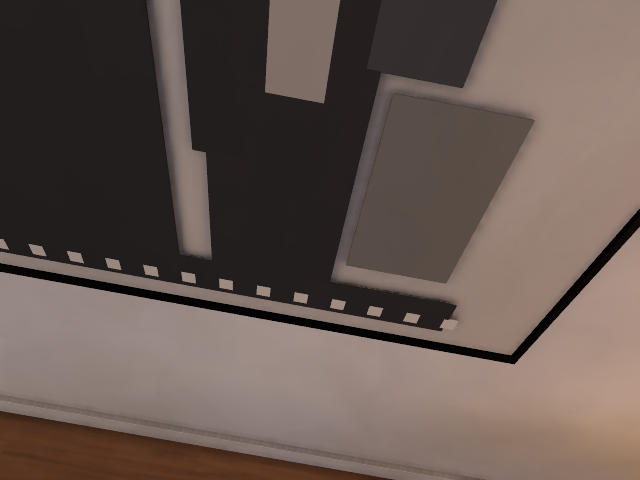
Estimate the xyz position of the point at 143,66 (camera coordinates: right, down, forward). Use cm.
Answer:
(-22.2, -21.8, 46.3)

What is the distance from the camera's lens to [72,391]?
1.20 m

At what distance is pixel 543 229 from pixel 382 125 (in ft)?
1.00

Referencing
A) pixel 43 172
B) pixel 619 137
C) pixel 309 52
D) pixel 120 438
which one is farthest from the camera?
pixel 120 438

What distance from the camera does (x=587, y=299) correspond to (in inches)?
27.66

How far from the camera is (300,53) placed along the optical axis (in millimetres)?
434

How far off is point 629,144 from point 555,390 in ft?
2.23

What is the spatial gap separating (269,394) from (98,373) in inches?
20.38

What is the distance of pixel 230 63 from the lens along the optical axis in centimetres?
45.0

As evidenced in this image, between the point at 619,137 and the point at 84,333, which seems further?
the point at 84,333

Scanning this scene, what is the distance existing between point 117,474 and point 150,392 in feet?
1.15

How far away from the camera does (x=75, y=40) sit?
0.45 meters

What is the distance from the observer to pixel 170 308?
2.815 ft

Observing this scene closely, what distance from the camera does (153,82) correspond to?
1.556ft

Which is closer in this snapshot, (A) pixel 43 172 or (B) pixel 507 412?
(A) pixel 43 172

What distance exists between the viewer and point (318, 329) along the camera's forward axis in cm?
85.0

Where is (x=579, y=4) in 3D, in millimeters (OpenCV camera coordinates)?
(273, -248, 387)

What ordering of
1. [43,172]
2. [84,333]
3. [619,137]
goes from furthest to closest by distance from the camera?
[84,333]
[43,172]
[619,137]

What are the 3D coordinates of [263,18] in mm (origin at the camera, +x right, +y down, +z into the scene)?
(-64, -250, 415)

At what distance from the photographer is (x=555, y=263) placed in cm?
60.8

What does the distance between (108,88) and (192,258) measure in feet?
0.99

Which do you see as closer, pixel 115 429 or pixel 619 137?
pixel 619 137

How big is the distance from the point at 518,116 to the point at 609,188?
7.16 inches
